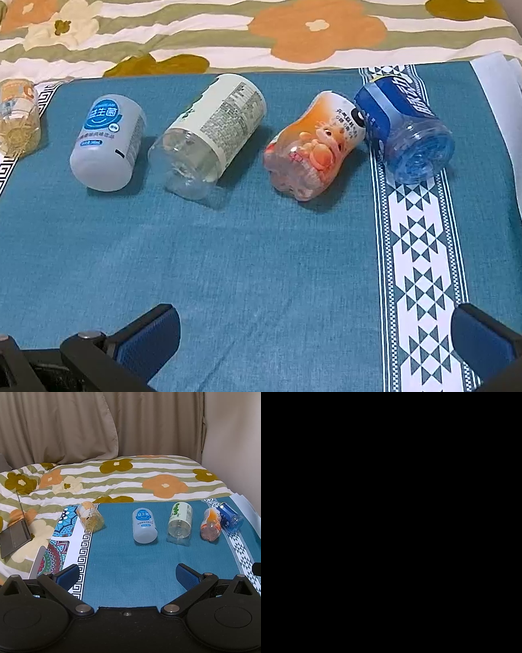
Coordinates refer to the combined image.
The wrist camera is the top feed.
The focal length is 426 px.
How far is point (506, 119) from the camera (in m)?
0.407
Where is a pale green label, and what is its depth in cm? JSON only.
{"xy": [209, 137], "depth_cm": 33.3}
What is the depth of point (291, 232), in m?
0.348
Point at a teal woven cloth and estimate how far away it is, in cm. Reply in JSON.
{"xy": [283, 257], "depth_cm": 33.6}
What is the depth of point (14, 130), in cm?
37.6
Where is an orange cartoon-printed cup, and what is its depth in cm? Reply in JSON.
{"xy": [312, 154], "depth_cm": 32.7}
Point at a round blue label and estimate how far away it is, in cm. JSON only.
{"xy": [103, 113], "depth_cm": 34.8}
